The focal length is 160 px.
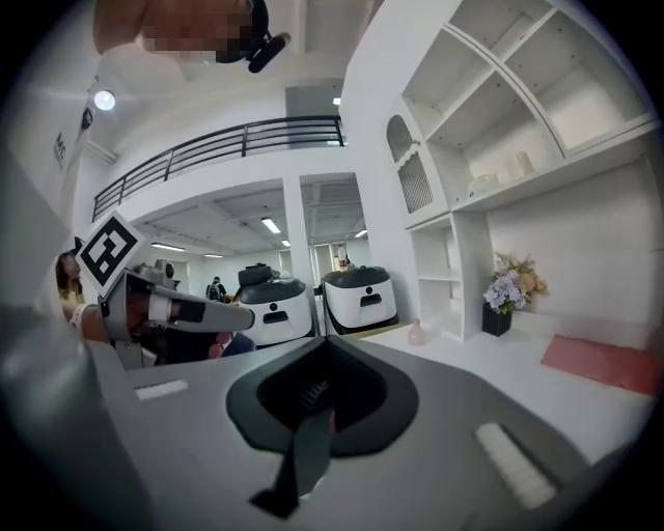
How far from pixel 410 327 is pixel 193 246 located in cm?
557.2

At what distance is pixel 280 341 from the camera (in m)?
0.941

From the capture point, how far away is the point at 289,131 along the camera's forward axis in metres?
1.916

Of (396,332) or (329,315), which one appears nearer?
(396,332)

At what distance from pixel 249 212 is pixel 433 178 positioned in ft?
10.853

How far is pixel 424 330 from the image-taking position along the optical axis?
0.638 meters

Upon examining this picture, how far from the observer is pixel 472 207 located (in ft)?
1.408

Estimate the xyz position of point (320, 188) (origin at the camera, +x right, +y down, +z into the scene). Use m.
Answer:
(-0.180, -1.148, 2.316)

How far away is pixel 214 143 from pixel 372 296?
10.059 feet

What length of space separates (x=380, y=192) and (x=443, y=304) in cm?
111.9

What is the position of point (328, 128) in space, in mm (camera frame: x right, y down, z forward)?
(-49, -2065, 1989)

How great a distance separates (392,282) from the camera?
1.444 metres

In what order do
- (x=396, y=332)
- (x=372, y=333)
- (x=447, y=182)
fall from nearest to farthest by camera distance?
(x=447, y=182), (x=396, y=332), (x=372, y=333)

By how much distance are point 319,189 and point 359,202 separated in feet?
4.203

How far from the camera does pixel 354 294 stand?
1.070m

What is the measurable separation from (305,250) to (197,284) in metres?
5.165

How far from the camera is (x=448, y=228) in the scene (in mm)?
723

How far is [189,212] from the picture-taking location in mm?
2255

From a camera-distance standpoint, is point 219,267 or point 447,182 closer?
point 447,182

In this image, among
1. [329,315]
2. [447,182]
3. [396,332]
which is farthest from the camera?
[329,315]

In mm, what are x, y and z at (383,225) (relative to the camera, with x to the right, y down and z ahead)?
(501, -347, 1450)

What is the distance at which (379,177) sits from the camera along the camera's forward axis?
1346 mm

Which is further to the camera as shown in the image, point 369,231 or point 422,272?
point 369,231
